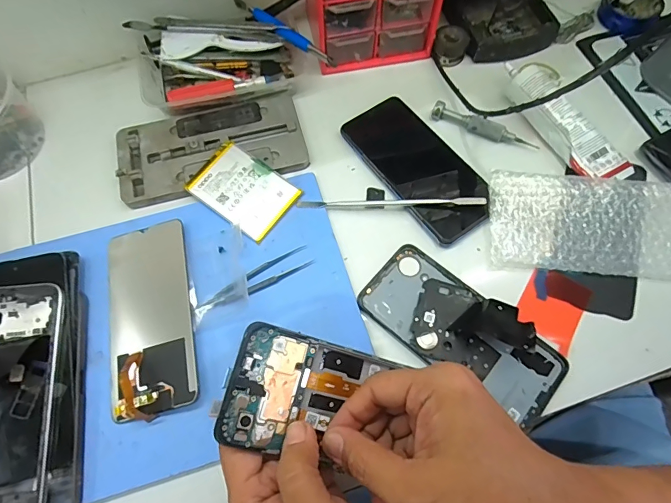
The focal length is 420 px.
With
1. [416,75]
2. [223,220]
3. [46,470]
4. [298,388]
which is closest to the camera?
[298,388]

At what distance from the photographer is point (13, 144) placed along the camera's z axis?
421 millimetres

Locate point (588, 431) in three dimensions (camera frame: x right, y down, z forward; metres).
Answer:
(0.281, 0.200, 0.467)

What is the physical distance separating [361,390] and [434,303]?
0.407 ft

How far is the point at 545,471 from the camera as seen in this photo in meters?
0.219

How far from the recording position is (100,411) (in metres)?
0.319

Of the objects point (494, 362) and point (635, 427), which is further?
point (635, 427)

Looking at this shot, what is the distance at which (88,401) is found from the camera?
1.049 feet

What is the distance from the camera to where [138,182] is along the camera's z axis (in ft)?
1.306

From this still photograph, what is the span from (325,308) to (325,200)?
0.357 feet

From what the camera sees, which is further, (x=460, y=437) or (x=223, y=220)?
(x=223, y=220)

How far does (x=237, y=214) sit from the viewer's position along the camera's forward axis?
38.1 centimetres

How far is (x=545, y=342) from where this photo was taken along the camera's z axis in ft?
1.120

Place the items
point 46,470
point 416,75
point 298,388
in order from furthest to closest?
point 416,75
point 46,470
point 298,388

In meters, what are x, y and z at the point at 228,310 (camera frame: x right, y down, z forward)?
(-0.088, 0.049, 0.347)

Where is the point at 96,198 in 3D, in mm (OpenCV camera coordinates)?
(-229, -51, 403)

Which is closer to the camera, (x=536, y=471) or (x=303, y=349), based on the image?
(x=536, y=471)

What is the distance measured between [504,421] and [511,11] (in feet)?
1.458

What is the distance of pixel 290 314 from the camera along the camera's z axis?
34.8 cm

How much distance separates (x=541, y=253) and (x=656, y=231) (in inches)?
3.95

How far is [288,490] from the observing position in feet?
0.732

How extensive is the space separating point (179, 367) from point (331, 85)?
32.2cm

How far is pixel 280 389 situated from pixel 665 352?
12.17 inches
